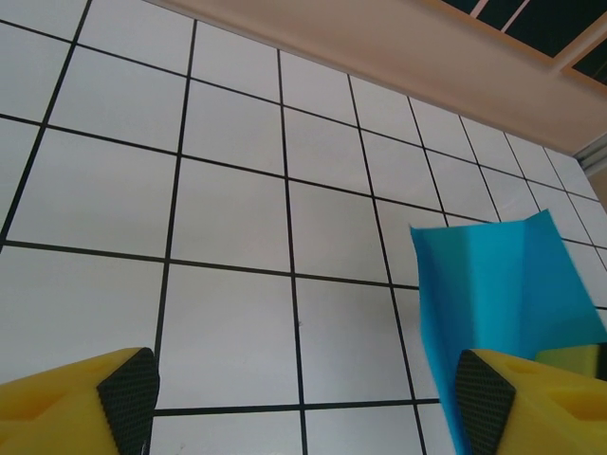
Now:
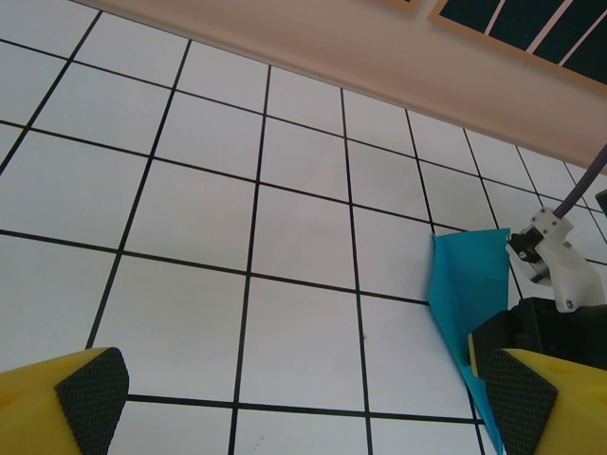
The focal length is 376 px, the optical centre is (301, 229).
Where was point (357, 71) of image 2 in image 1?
[298, 32]
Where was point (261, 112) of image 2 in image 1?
[187, 75]
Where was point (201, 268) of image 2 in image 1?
[112, 256]
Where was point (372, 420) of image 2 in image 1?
[307, 412]
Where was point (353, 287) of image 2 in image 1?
[289, 270]
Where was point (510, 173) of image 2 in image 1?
[455, 145]
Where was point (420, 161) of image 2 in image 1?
[364, 132]
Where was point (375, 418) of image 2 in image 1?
[310, 410]
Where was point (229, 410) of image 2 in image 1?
hidden
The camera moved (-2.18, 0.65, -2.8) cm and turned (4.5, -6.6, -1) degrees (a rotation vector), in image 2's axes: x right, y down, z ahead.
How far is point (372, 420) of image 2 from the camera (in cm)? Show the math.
In image 1: (307, 412)
Lens distortion: small
Corrected for the turn = (307, 412) rotated by (-4.5, 6.6, 1) degrees = (348, 452)
Disparity in y = 452 − 420 = 32 px
Pixels from centre = 452 − 229 = 223 px
Depth = (focal length × move down − pixels from centre × move ahead) / disparity = (376 × 0.65 − 223 × (-2.8)) / 32 = (244.4 − (-624.4)) / 32 = 868.8 / 32 = 27.1 cm
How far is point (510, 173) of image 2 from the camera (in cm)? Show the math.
In image 1: (455, 145)
Lens distortion: small
Corrected for the turn = (455, 145) rotated by (-4.5, 6.6, 1) degrees = (507, 175)
Disparity in x = 507 − 510 = -3 px, too small to triangulate
Depth by eye ≈ 53.4 cm
